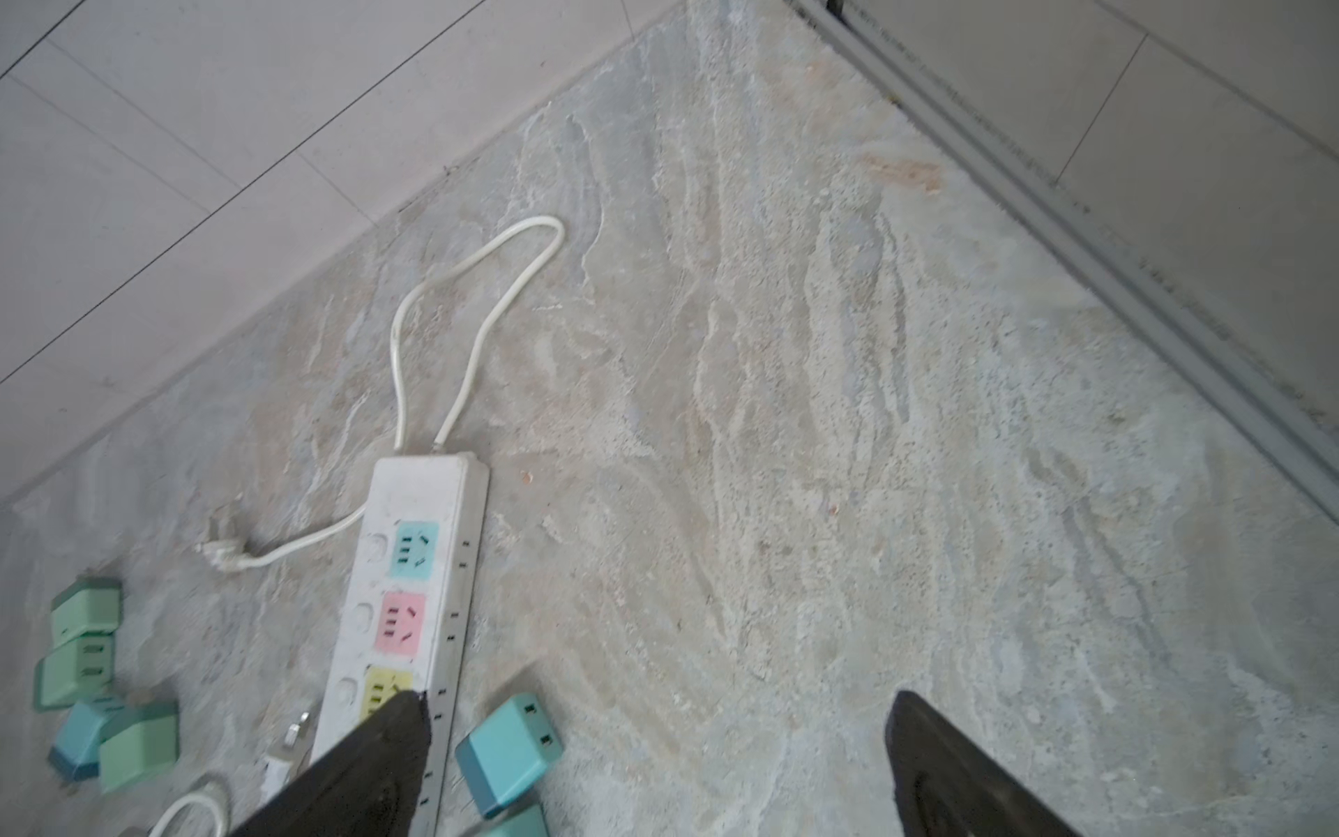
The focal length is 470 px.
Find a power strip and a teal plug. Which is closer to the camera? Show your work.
Power strip: pixel (411, 579), depth ~ 31.2 cm
Teal plug: pixel (509, 751), depth ~ 26.2 cm
Depths: 26.2 < 31.2
Answer: teal plug
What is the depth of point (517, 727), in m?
0.26
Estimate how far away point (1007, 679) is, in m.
0.23
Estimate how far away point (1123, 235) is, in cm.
25.5
